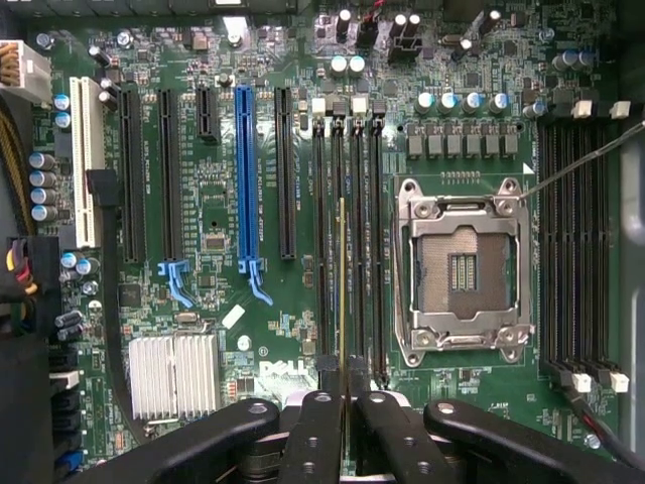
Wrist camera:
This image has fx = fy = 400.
Any idea how far the spot at (168, 396) is from the CPU socket at (462, 268), in inches? No need to be exact. Say it as you would aloud.
seven inches
Any idea how far the spot at (320, 206) is from the spot at (156, 93), in inches? No need to be exact. Say it as you would aloud.
four inches
Any idea how far the spot at (539, 25) is from the spot at (635, 365), in inches? No need to be exact. Say it as you would aloud.
eight inches
Any idea how far the spot at (294, 286) is from the spot at (265, 37), in inches? No need to be exact. Say it as you would aloud.
five inches
